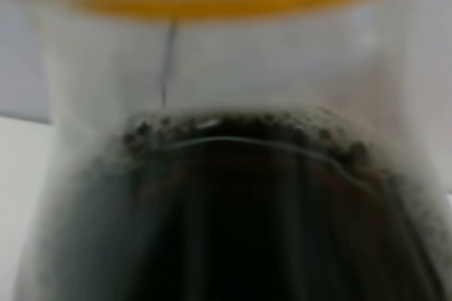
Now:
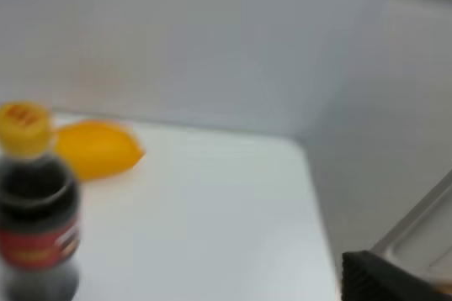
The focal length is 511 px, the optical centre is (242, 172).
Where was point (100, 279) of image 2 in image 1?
out of view
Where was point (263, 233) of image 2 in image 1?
out of view
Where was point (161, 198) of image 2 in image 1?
out of view
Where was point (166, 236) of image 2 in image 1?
out of view
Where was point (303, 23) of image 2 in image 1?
out of view
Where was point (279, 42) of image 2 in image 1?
out of view
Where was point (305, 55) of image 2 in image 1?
out of view
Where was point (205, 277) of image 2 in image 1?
out of view
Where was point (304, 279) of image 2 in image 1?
out of view
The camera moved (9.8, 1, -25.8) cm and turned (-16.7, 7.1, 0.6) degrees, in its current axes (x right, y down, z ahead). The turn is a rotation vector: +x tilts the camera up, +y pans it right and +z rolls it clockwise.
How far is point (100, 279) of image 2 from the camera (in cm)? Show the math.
In image 1: out of view, so can't triangulate
Depth: about 43.4 cm
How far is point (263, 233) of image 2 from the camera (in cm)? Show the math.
In image 1: out of view, so can't triangulate
Depth: about 50.2 cm
